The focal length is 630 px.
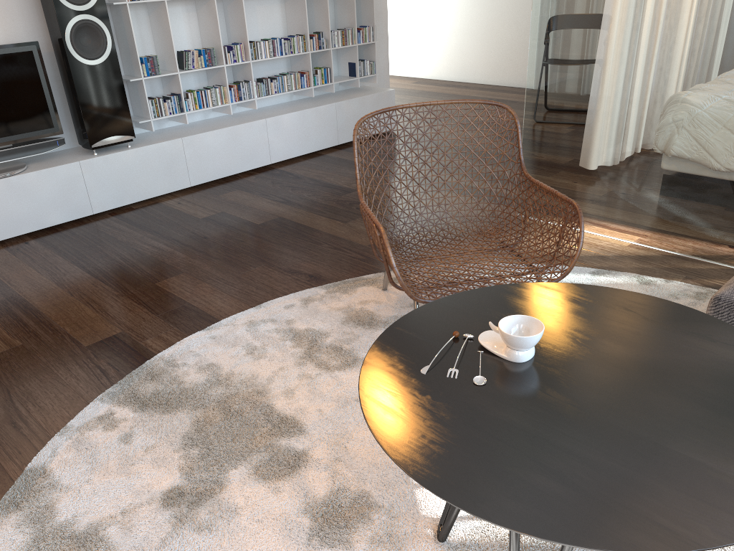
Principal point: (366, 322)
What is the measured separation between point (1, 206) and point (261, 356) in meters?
1.98

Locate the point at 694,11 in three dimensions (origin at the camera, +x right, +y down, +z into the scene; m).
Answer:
(1.26, -1.20, 2.44)

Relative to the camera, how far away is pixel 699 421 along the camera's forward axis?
1099 mm

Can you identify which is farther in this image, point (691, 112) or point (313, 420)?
point (691, 112)

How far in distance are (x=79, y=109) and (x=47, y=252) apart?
84 cm

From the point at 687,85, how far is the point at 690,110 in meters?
0.10

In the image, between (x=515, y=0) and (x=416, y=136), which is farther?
(x=515, y=0)

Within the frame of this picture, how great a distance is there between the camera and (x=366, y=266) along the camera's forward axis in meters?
2.88

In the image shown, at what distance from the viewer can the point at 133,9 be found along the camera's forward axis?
3775 millimetres

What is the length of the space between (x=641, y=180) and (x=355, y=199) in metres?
1.58

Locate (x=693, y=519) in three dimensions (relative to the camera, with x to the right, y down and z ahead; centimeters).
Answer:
(47, 28, 91)

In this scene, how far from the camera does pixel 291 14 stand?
4482 mm

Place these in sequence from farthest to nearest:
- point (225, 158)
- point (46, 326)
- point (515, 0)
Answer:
point (515, 0) → point (225, 158) → point (46, 326)

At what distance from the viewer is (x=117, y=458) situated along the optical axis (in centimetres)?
179

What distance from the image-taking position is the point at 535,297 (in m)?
1.53

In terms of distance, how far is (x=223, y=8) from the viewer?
4.17 m

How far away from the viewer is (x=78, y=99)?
341 centimetres

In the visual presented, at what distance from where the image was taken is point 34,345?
2394 millimetres

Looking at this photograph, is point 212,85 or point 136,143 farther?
point 212,85

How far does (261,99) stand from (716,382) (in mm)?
4076

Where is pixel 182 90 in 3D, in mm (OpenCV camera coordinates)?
(-1139, -1438, 3911)

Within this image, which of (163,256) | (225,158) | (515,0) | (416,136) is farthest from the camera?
(515,0)

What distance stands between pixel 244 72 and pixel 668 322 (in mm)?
3656
